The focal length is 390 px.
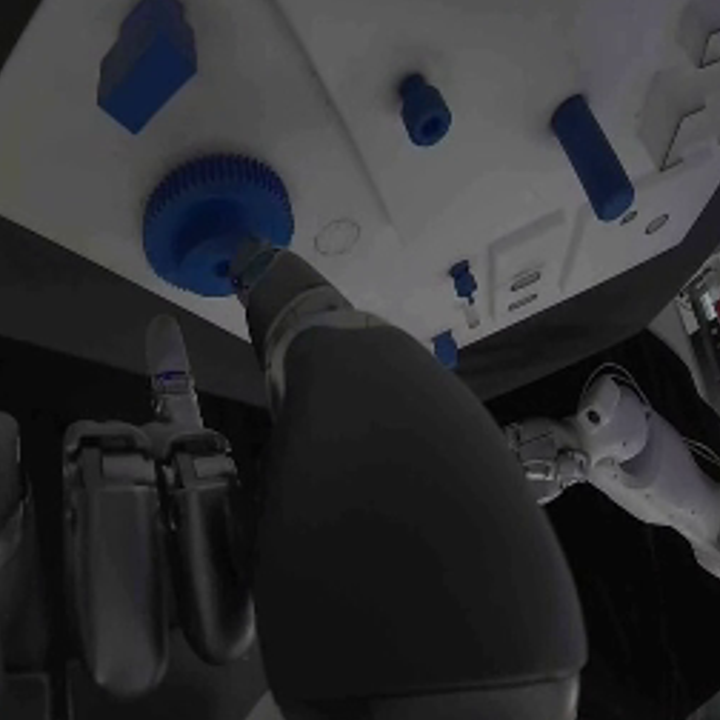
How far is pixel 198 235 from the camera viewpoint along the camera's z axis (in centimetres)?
12.5

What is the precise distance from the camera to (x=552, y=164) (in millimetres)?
160

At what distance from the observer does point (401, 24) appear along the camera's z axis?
91 mm

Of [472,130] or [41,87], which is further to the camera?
[472,130]

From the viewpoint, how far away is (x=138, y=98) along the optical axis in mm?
69

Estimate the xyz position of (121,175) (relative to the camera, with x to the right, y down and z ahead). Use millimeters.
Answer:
(-80, -54, 110)

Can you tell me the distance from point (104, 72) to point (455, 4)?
0.09m

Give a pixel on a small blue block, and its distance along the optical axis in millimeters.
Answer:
(147, 52), 62 millimeters

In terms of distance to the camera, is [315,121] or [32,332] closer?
[315,121]

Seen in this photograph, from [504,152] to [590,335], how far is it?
519 mm

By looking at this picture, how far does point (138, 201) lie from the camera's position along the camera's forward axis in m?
0.12

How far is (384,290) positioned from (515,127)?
4.88 inches

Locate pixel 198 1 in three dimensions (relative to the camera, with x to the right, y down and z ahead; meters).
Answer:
(-0.037, -0.077, 0.078)

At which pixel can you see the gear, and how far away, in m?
(215,221), 0.125 m

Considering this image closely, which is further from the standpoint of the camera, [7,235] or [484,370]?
[484,370]

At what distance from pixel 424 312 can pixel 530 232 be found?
9.4 cm

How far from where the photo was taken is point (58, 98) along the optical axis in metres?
0.08

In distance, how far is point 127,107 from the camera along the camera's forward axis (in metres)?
0.07

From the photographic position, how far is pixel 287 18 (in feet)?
0.26
